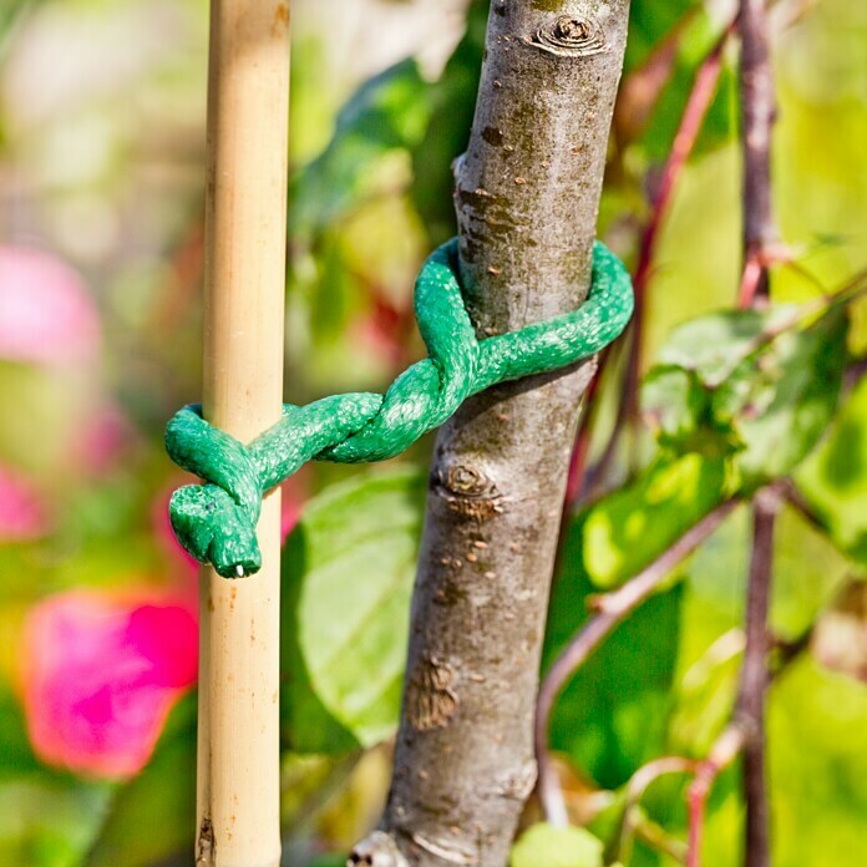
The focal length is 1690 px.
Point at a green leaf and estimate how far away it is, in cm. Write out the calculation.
Pixel: (349, 611)
Edge pixels: (326, 750), (371, 473)
Size in the image = sqrt((371 - 326)^2 + (750 - 473)^2) = 281 px
True size ≈ 5.7 cm
Depth = focal length * true size / size in the image = 1690 * 5.7 / 281 = 34.3 cm
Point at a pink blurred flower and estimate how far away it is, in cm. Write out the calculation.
Pixel: (105, 678)
Edge pixels: (52, 762), (152, 598)
Size in the image = sqrt((152 - 52)^2 + (762 - 598)^2) = 192 px
True size ≈ 4.5 cm
Depth = focal length * true size / size in the image = 1690 * 4.5 / 192 = 39.6 cm
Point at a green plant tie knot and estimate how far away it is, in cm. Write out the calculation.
Pixel: (375, 415)
Edge pixels: (173, 516), (625, 273)
Size in the image = sqrt((625 - 173)^2 + (516 - 273)^2) = 513 px
True size ≈ 8.0 cm
Depth = focal length * true size / size in the image = 1690 * 8.0 / 513 = 26.4 cm
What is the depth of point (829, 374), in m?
0.327
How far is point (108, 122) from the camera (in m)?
0.463
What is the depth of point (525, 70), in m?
0.268
